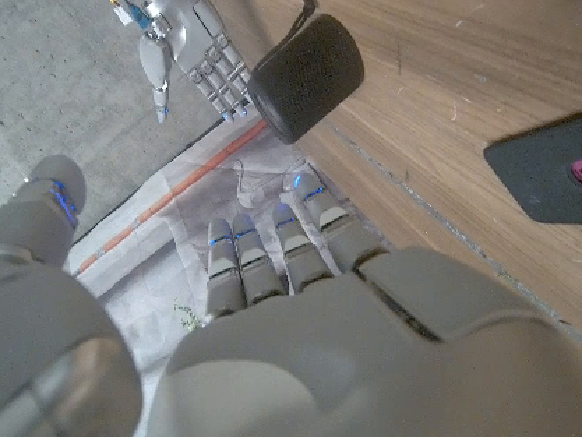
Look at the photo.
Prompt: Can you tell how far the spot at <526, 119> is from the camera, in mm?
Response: 205 mm

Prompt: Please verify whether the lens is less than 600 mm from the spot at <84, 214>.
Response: no

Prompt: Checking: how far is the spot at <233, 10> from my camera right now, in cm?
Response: 57.5 cm

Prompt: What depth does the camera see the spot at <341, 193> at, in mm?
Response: 764 mm

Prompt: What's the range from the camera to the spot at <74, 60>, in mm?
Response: 746 mm

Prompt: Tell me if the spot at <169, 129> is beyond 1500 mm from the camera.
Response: no

